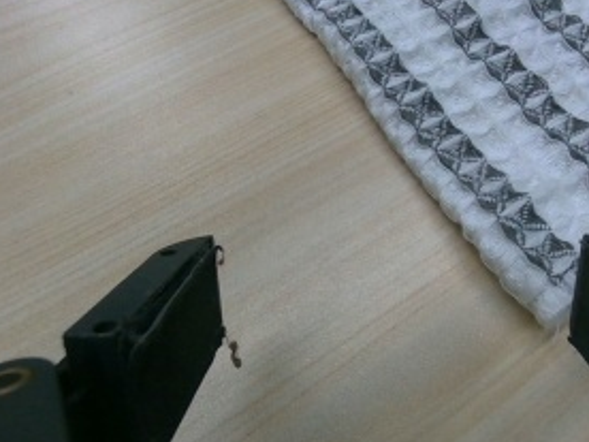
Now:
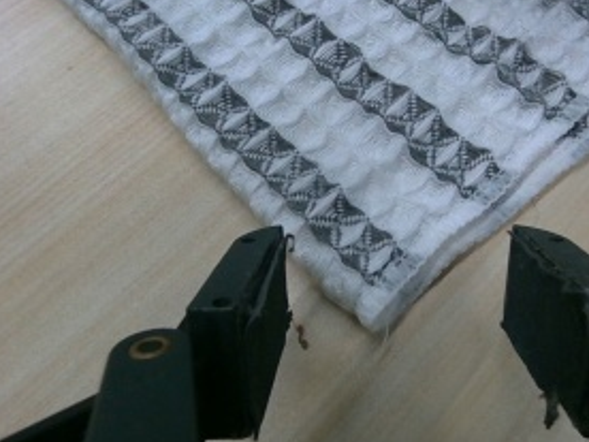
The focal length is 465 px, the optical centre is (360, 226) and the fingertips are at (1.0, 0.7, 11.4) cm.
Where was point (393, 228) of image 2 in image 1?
[571, 242]
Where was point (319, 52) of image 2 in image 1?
[510, 79]
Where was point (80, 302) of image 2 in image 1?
[275, 249]
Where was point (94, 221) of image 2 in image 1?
[292, 183]
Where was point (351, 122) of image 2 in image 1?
[534, 144]
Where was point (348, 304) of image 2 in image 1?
[527, 298]
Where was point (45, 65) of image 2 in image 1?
[258, 46]
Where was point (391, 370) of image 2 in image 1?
[553, 367]
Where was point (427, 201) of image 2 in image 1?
out of view
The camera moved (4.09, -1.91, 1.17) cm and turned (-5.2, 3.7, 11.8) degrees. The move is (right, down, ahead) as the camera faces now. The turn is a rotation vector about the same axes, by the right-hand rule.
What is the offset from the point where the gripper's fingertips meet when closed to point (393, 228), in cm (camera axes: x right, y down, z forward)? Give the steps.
Same point in image 1: (571, 242)
Lens distortion: small
Without the rotation = (571, 242) rotated by (5.2, -3.7, -11.8) degrees = (531, 161)
Shift in x = 531 - 393 = 138 px
Pixels from centre = 531 - 360 = 171 px
Depth = (focal length * move right - pixels from centre * move ahead) / shift = (465 * 4.09 - 171 * 1.17) / 138 = (1901.85 - 200.07) / 138 = 1701.78 / 138 = 12.3 cm
Right of the camera = (x - centre x) * depth / focal length = (393 - 360) * 12.3 / 465 = 0.9 cm
Down from the camera = (y - centre y) * depth / focal length = (228 - 226) * 12.3 / 465 = 0.1 cm
From the fingertips = (right, down, depth) - fingertips = (0.9, 0.1, 12.3) - (1.0, 0.7, 11.4) = (-0.1, -0.6, 0.9) cm
Between the fingers? maybe
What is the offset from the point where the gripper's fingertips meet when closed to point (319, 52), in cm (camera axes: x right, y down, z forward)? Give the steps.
Same point in image 1: (510, 79)
Lens distortion: small
Without the rotation = (510, 79) rotated by (5.2, -3.7, -11.8) degrees = (444, 9)
Shift in x = 444 - 319 = 125 px
Pixels from centre = 444 - 360 = 84 px
Depth = (focal length * move right - pixels from centre * move ahead) / shift = (465 * 4.09 - 84 * 1.17) / 125 = (1901.85 - 98.28) / 125 = 1803.57 / 125 = 14.4 cm
Right of the camera = (x - centre x) * depth / focal length = (319 - 360) * 14.4 / 465 = -1.3 cm
Down from the camera = (y - centre y) * depth / focal length = (52 - 226) * 14.4 / 465 = -5.4 cm
From the fingertips = (right, down, depth) - fingertips = (-1.3, -5.4, 14.4) - (1.0, 0.7, 11.4) = (-2.3, -6.1, 3.0) cm
Between the fingers? no
